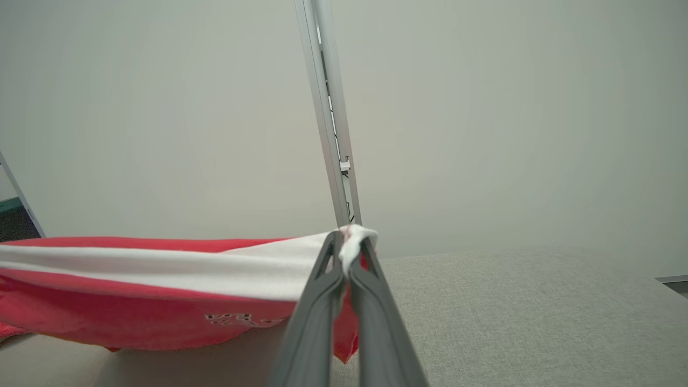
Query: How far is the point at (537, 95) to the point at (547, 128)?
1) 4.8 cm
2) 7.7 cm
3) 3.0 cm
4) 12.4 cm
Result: 2
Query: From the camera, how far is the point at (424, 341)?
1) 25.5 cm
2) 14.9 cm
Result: 1
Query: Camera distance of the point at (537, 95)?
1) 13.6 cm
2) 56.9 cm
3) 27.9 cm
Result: 2
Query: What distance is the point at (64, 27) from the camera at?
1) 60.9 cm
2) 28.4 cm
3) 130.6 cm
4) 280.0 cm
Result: 1
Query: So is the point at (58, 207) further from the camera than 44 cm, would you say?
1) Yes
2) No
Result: 1
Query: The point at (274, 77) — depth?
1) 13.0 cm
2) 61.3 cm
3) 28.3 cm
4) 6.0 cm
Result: 2
